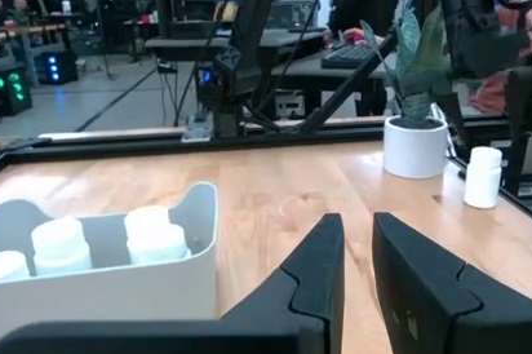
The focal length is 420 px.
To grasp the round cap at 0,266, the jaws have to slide left.
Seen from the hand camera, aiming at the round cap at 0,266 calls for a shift down.
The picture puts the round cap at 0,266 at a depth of 11.4 in.
